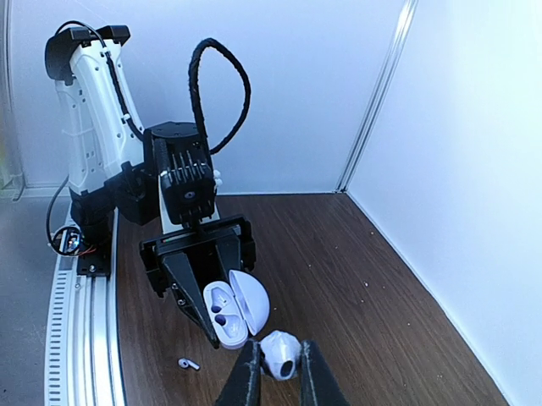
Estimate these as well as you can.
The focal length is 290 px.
More than 0.32 m between the camera and the surface at 306,108? Yes or no? Answer: Yes
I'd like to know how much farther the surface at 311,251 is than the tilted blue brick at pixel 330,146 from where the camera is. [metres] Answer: I can't spot any tilted blue brick.
How far are the surface at 257,139 and the surface at 327,271 from each other (metres)? Answer: 0.397 m
Give a pixel on a white earbud, and its distance along the optical axis in metres. Answer: 279,356, 0.081 m
